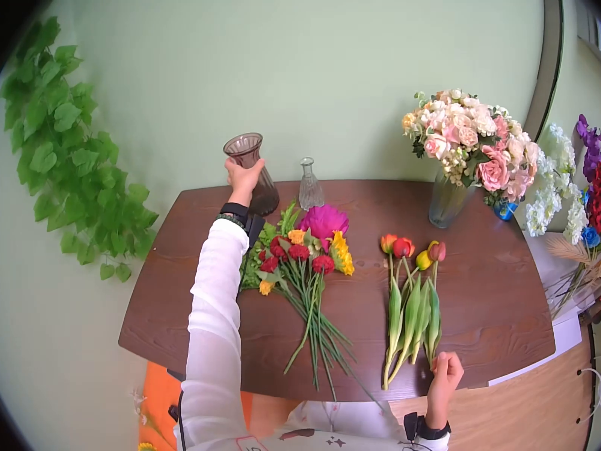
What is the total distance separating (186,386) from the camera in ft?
0.652

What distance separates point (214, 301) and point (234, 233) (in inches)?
4.85

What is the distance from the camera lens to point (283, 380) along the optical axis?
1.179 feet

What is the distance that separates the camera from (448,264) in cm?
47.0

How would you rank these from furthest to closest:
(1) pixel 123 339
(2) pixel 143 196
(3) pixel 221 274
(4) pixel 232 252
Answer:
(2) pixel 143 196, (1) pixel 123 339, (4) pixel 232 252, (3) pixel 221 274

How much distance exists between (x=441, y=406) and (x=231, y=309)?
393 millimetres

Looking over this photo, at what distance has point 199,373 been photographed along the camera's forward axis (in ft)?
0.705

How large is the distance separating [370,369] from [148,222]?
0.799 meters

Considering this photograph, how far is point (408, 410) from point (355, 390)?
80.1 cm

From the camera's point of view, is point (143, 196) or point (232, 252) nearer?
point (232, 252)

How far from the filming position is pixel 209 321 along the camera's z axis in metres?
0.278

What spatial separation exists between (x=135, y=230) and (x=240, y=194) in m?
0.503

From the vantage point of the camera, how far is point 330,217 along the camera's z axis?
0.494m

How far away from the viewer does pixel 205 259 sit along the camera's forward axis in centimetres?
33.0

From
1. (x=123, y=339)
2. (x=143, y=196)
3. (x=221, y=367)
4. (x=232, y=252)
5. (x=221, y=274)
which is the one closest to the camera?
(x=221, y=367)

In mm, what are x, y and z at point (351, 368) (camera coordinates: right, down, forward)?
(90, 260, 354)

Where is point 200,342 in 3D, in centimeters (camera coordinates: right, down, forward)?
(-12.9, 14.5, 24.4)

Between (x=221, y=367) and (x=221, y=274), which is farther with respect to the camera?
(x=221, y=274)

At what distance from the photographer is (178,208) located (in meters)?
0.716

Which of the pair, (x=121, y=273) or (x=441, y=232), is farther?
(x=121, y=273)

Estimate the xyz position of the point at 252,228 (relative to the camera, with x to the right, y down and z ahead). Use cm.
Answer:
(-9.4, 0.6, 44.2)

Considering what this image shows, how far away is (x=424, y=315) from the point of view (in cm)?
37.0

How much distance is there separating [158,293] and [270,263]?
0.339 metres
